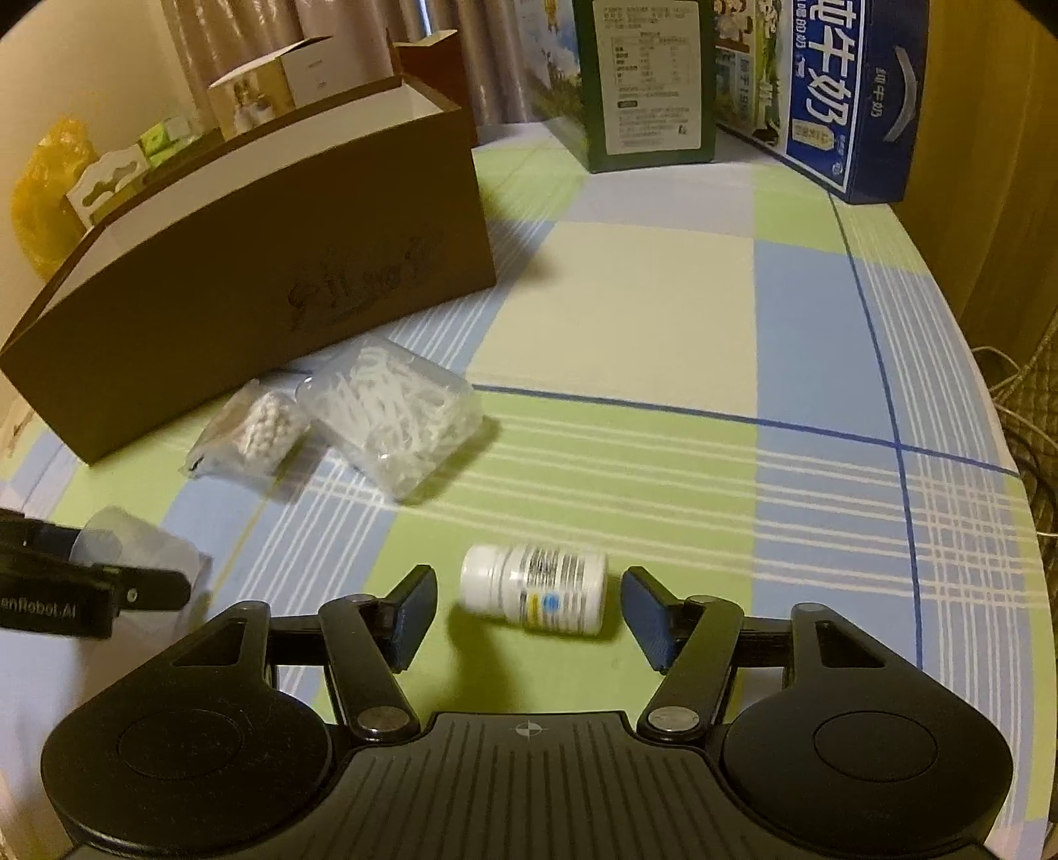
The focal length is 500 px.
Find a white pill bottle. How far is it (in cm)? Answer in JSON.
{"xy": [534, 588], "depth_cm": 13.6}
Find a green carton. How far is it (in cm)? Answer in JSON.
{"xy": [641, 78], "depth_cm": 32.2}
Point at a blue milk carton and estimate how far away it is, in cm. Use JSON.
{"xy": [840, 86], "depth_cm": 26.2}
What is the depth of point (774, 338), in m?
0.243
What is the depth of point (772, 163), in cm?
39.0
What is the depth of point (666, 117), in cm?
35.3
